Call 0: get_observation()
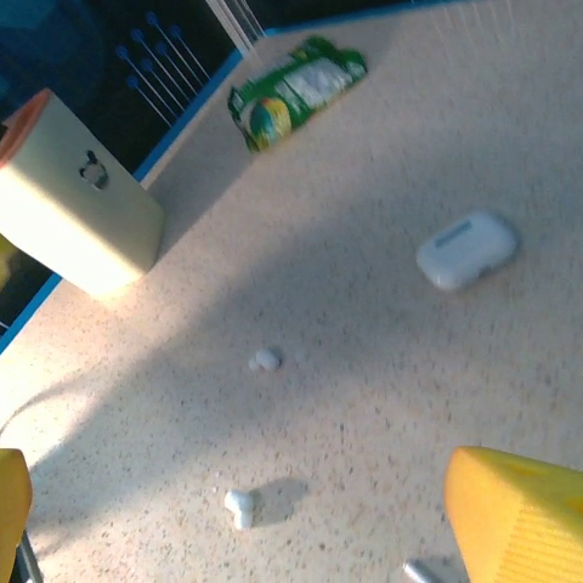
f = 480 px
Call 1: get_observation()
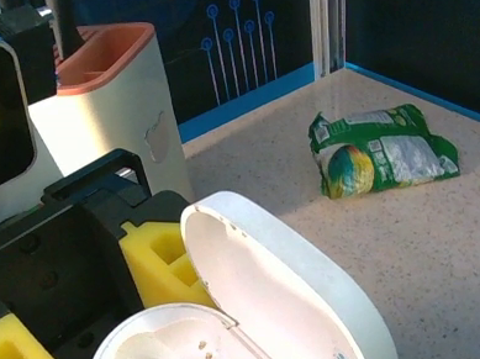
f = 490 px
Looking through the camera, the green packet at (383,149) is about 20.8 in away.
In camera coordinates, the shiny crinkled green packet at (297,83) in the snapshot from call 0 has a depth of 21.7 in.
